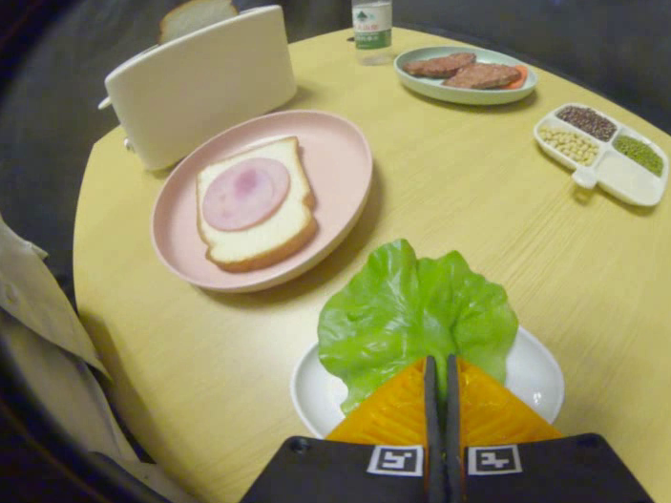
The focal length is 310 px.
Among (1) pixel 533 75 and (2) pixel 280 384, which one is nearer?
(2) pixel 280 384

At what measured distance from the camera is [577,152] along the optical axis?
0.23 meters

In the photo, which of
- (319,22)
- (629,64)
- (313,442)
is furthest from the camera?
(319,22)

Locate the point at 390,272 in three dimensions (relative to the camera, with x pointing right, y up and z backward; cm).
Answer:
(3.1, -1.4, -17.6)

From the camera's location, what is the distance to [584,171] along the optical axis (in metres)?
0.21

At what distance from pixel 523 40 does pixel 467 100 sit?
1.215 ft

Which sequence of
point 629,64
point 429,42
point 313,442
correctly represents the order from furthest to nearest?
point 429,42, point 629,64, point 313,442

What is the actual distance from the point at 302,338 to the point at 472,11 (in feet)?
2.48

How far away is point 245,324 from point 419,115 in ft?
1.00

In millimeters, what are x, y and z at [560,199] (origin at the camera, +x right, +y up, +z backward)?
(198, 55, -223)

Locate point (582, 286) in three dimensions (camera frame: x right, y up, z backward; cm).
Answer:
(18.3, -3.4, -18.1)

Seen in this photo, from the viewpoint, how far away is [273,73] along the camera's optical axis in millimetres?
310

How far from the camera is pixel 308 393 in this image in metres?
0.18

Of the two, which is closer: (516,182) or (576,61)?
(516,182)

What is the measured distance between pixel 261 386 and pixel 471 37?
0.80 metres

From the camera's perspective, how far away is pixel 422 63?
360mm

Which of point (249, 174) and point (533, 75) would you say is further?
point (533, 75)

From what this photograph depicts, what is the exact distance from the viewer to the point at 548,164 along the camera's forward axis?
0.803 feet

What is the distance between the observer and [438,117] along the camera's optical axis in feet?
1.03

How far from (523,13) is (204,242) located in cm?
68.6

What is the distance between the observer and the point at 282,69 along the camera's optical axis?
12.35 inches

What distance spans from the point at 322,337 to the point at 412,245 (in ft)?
0.36

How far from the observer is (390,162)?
0.944 feet
